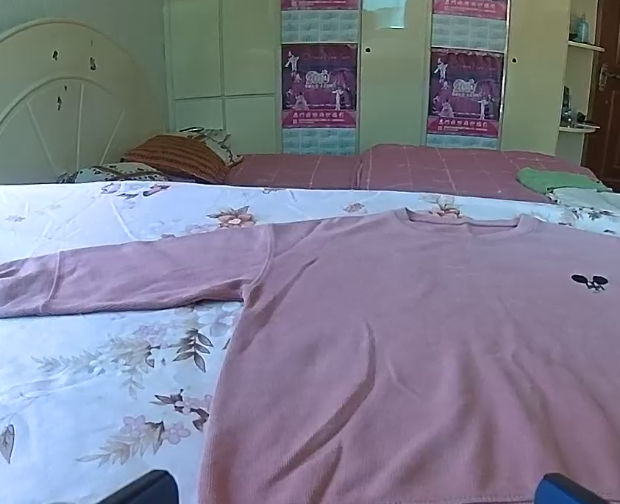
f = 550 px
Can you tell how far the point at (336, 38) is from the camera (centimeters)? 262.4 cm
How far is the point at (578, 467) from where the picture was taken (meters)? 0.311 m
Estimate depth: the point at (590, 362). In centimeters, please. 42.3 cm
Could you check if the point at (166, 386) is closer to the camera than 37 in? yes
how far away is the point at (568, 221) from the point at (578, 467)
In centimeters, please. 51.0 cm
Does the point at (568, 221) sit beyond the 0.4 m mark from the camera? yes
